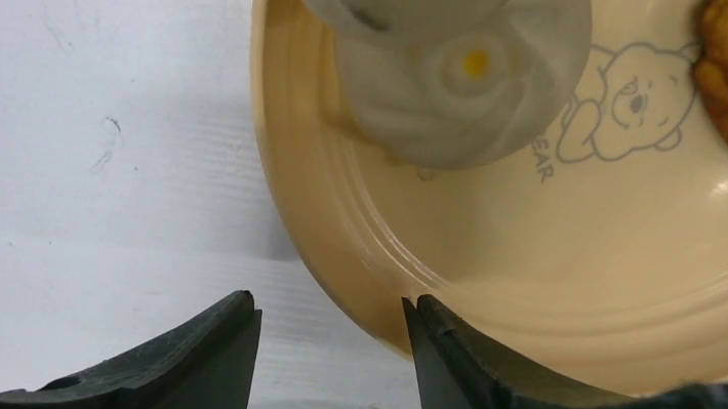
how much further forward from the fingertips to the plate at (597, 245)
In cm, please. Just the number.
1.7
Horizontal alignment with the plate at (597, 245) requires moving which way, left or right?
right
